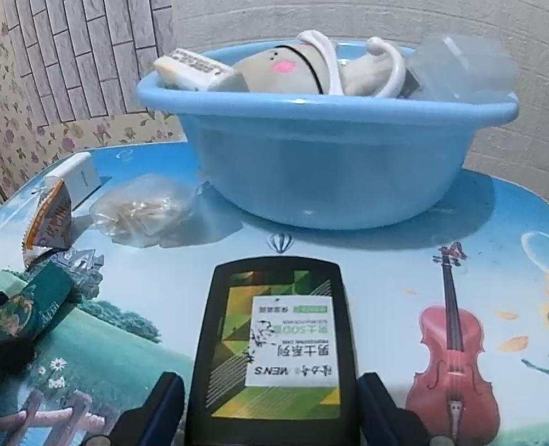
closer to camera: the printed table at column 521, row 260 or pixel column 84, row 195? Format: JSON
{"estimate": "printed table at column 521, row 260"}
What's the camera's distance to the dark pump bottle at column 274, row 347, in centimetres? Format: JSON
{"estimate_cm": 12}
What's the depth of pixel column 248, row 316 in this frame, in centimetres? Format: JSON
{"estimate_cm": 13}
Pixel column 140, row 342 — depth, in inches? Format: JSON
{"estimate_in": 6}
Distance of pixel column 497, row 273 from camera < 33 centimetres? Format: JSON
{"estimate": true}
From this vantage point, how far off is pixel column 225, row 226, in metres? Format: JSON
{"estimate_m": 0.22}
